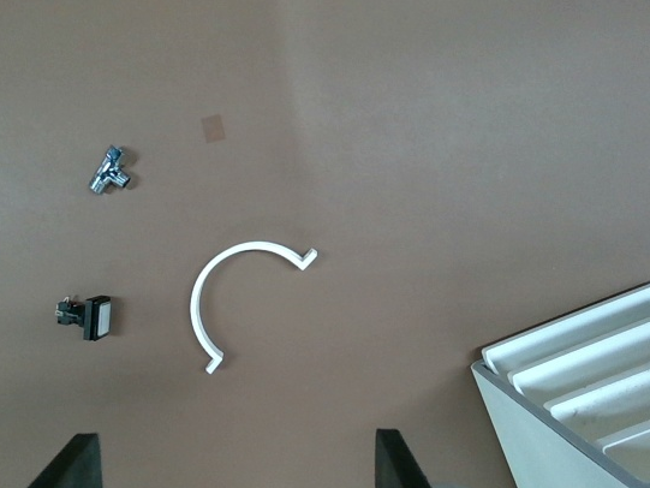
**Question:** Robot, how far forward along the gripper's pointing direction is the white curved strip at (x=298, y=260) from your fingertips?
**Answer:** 15.8 in

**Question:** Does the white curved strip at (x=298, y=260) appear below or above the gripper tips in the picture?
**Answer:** above

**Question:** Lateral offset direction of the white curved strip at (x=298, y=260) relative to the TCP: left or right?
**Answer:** right

